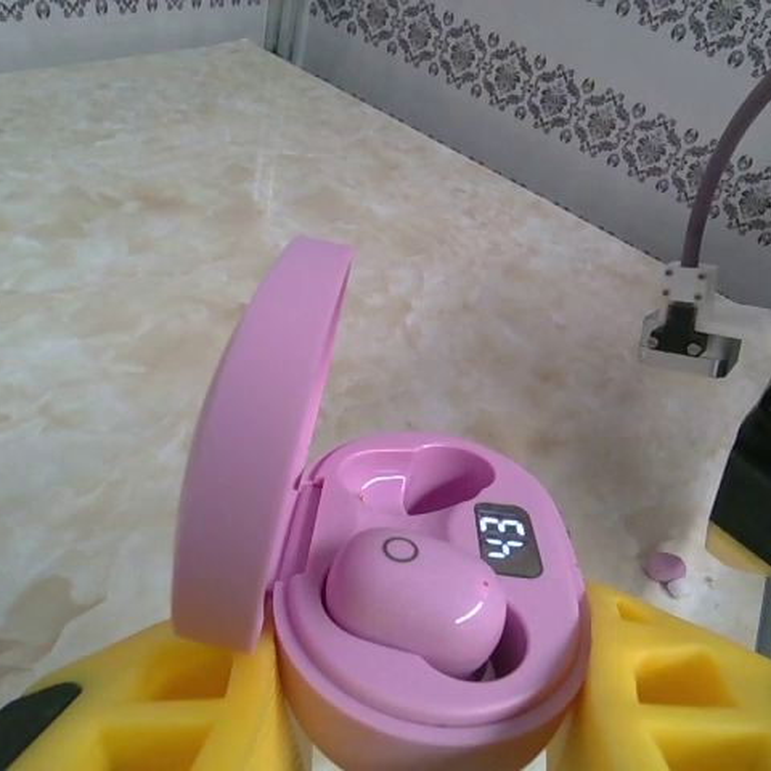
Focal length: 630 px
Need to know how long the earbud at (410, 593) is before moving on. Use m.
~0.020 m
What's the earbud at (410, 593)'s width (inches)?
~0.5 in
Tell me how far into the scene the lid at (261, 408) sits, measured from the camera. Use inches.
~2.2 in
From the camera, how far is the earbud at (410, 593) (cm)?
~6.9 cm
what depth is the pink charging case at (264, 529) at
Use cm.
~6.0 cm
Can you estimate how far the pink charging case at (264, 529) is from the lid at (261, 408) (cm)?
~1.2 cm
